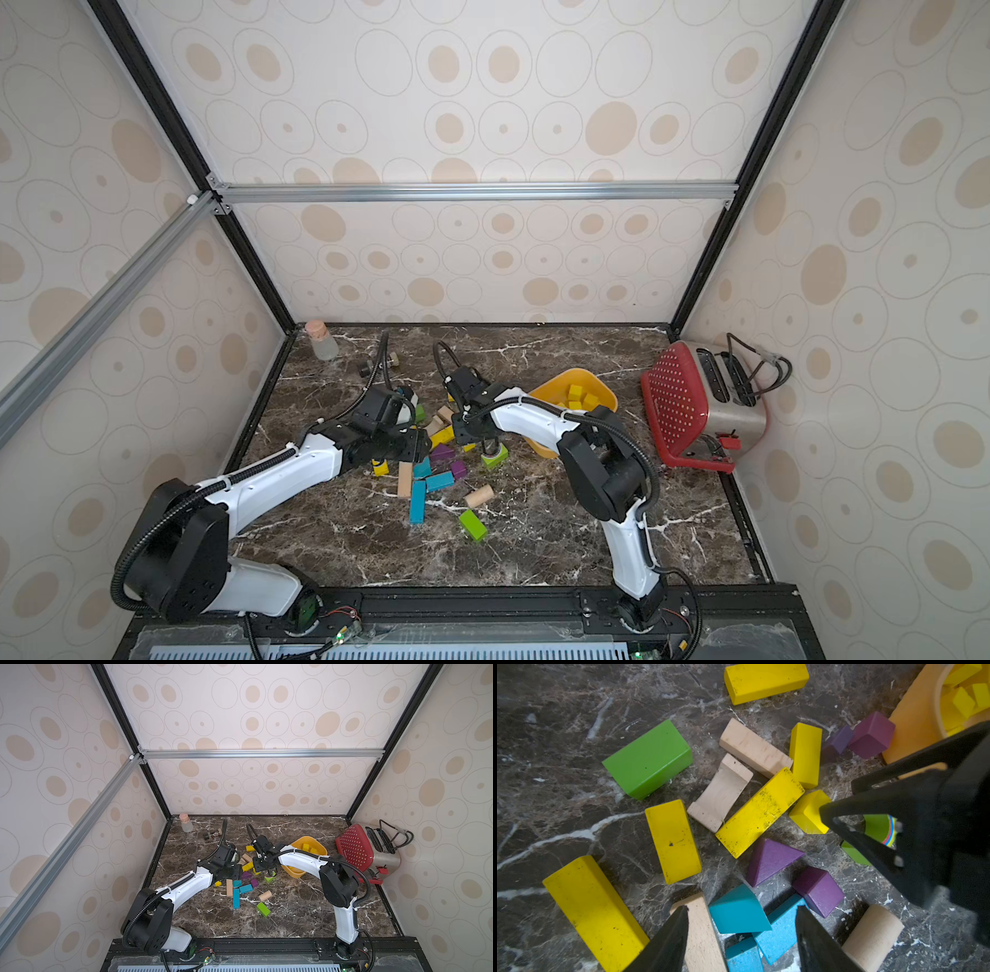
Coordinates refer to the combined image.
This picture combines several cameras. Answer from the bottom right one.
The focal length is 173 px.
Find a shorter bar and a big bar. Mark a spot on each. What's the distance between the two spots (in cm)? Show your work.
Shorter bar: at (673, 840), depth ≈ 13.5 cm
Big bar: at (593, 909), depth ≈ 13.2 cm
Gap across the image ≈ 7.8 cm
Depth gap = 13.5 − 13.2 = 0.3 cm
Total distance = √(gap across the image² + depth gap²) = √(7.8² + 0.3²) = 7.8 cm
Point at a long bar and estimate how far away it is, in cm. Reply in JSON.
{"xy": [760, 811], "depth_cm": 16.0}
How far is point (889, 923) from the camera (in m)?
0.172
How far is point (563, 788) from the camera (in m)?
0.147
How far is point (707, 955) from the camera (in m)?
0.147
